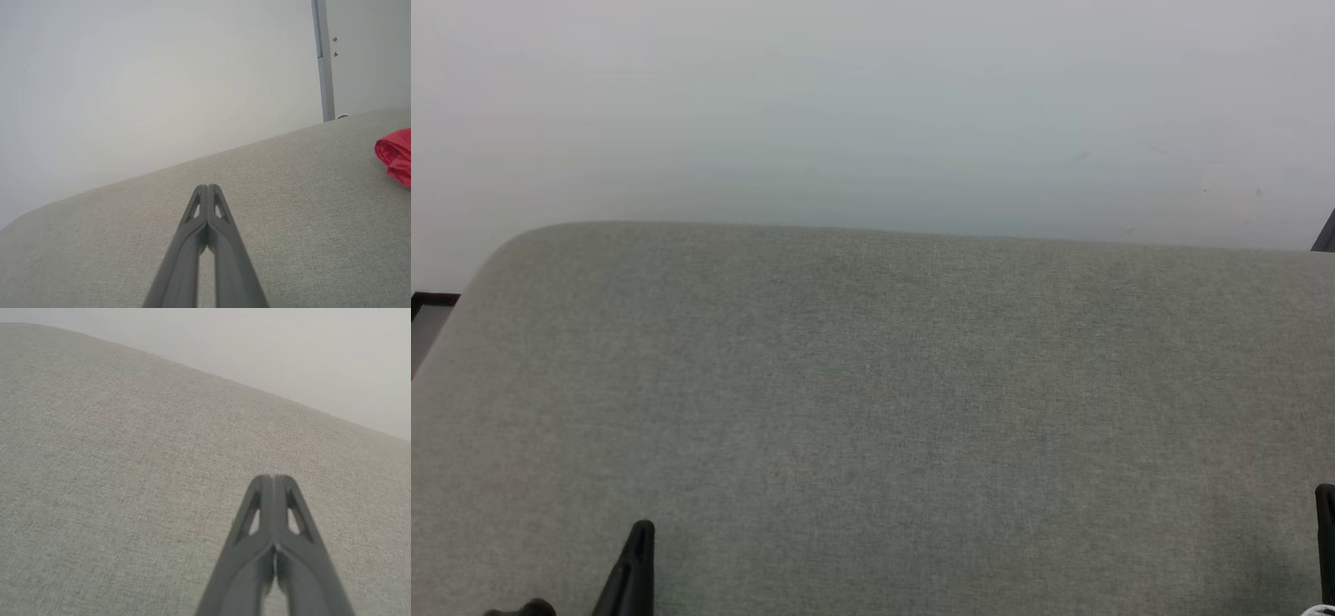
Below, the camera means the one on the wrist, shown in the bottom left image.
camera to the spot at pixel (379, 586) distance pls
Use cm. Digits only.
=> 25
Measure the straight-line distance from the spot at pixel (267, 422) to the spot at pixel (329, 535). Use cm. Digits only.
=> 16
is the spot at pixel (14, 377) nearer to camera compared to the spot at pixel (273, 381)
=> Yes.
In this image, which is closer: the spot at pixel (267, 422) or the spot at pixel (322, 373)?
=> spot at pixel (267, 422)
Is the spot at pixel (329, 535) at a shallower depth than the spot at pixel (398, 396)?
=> Yes.
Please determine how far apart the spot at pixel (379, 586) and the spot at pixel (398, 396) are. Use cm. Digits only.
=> 50
